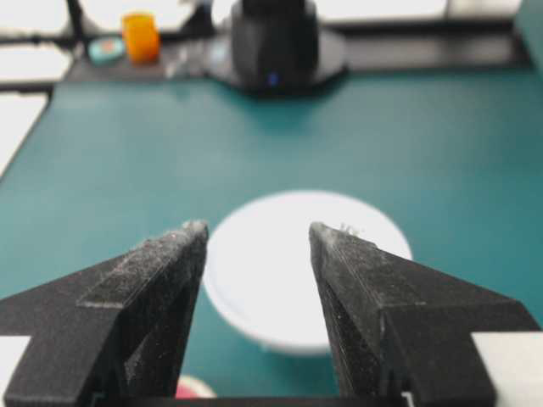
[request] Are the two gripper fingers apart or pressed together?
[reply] Apart, with a gap between them
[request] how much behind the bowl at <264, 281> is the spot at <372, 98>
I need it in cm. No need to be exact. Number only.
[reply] 26
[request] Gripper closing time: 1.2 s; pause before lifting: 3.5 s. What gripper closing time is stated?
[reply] The stated gripper closing time is 1.2 s.
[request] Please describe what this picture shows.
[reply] The picture shows two dark gripper fingers above a teal surface that holds a round white dish, with a blurred black object, another white round item and a small orange object in the background.
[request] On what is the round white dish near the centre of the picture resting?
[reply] The round white dish is resting on a teal surface.
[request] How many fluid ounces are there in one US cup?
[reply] There are 8 US fluid ounces in one US cup.
